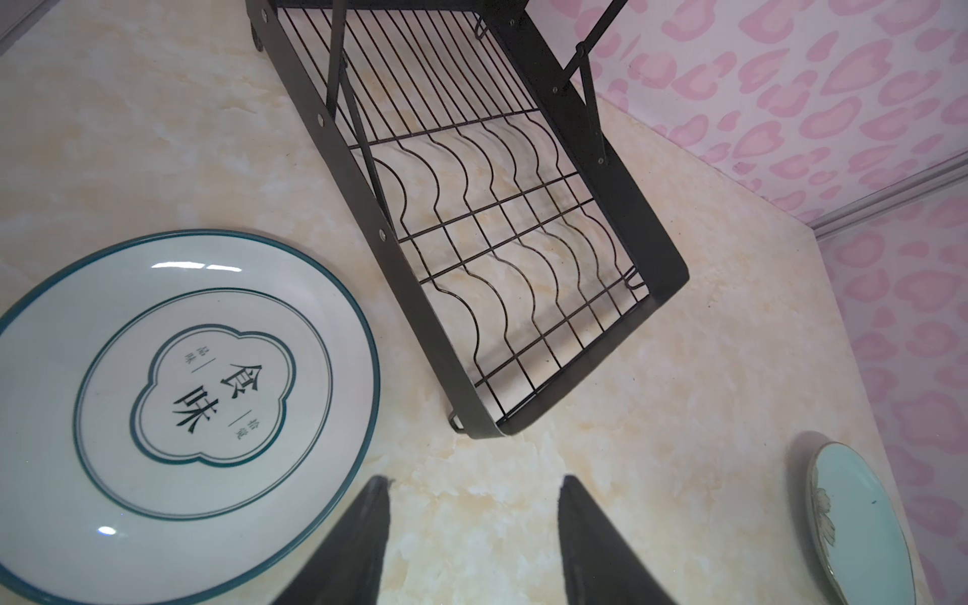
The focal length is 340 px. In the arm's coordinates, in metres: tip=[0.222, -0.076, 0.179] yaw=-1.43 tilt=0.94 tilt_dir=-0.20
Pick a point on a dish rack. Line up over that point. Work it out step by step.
Dish rack: pixel (642, 209)
Going straight down, the gripper lands at: (367, 472)
Offset right in the picture: about 0.256 m
Offset up in the picture: about 0.238 m
Picture right, in the arm's axes = (cos(yaw), sin(yaw)) = (cos(-1.43), sin(-1.43)) = (0.140, -0.990)
Picture up, in the arm's axes = (-sin(yaw), cos(yaw)) = (0.990, 0.140)
Move = offset right * picture right + offset up * picture up = 0.256 * (0.140, -0.990) + 0.238 * (0.990, 0.140) = (0.271, -0.220) m
Goal = tip + move = (0.222, -0.076) + (0.271, -0.220) = (0.493, -0.296) m
Distance to move = sqrt(0.271^2 + (-0.220)^2) = 0.349 m
Lined up to begin with (within 0.02 m)? 0.349 >= 0.02, so no
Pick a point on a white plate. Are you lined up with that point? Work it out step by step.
White plate: pixel (178, 399)
Going straight down, the gripper lands at: (367, 472)
Offset right in the picture: about -0.118 m
Offset up in the picture: about 0.041 m
Picture right, in the arm's axes = (cos(yaw), sin(yaw)) = (cos(-1.43), sin(-1.43)) = (0.140, -0.990)
Picture up, in the arm's axes = (-sin(yaw), cos(yaw)) = (0.990, 0.140)
Move = offset right * picture right + offset up * picture up = -0.118 * (0.140, -0.990) + 0.041 * (0.990, 0.140) = (0.024, 0.123) m
Goal = tip + move = (0.222, -0.076) + (0.024, 0.123) = (0.246, 0.047) m
Distance to move = sqrt(0.024^2 + 0.123^2) = 0.125 m
Lined up (within 0.02 m)? 0.125 >= 0.02, so no
